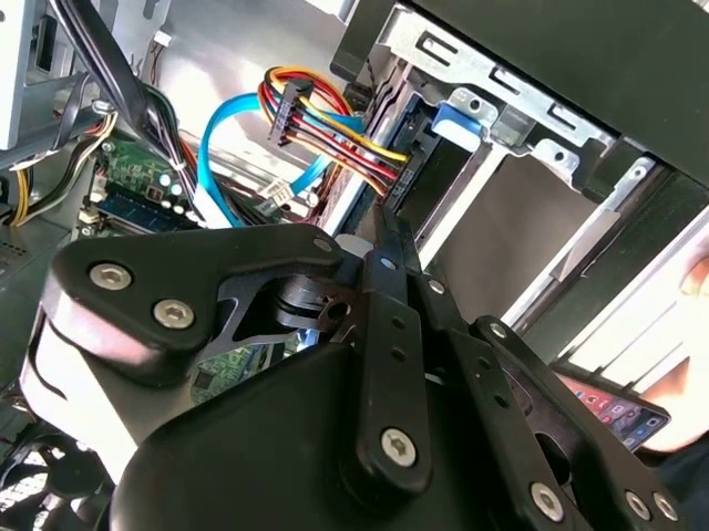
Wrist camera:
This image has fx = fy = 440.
In this image, the point at (x=403, y=156) is behind the point at (x=555, y=514) by roughly 3.6 inches.
In this image, the point at (x=407, y=292) is behind the point at (x=209, y=270) by roughly 1.2 inches.
In this image, the point at (x=384, y=206) is behind the point at (x=71, y=407) by roughly 3.7 inches.
The scene depth at the point at (x=534, y=337) is 6.8 inches.
